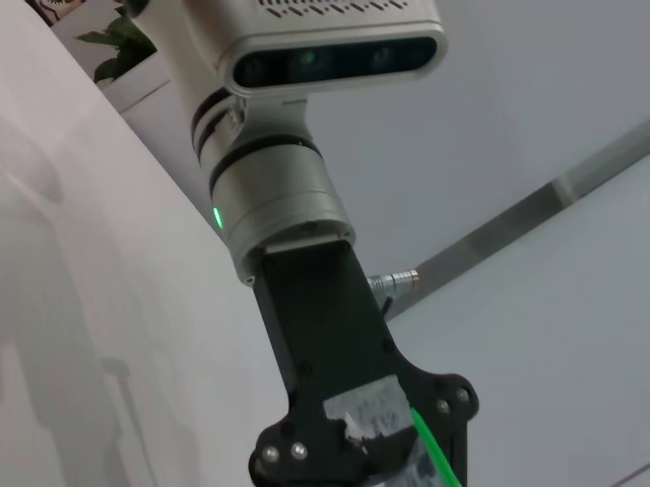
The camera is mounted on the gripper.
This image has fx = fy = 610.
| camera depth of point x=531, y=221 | 77.1 centimetres |
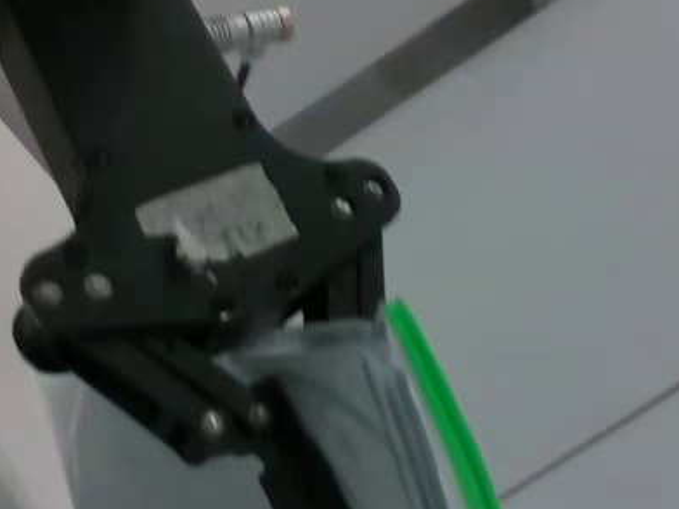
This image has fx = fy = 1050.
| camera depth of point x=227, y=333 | 13.2 centimetres |
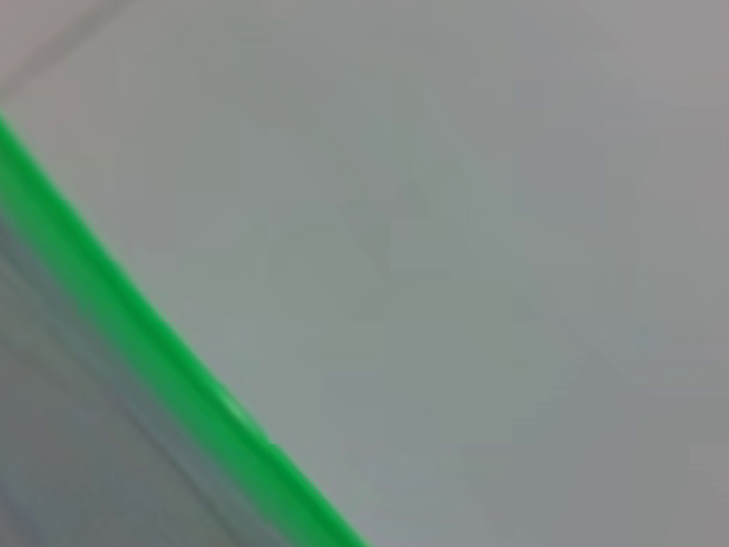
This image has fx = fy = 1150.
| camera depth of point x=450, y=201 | 49.1 centimetres |
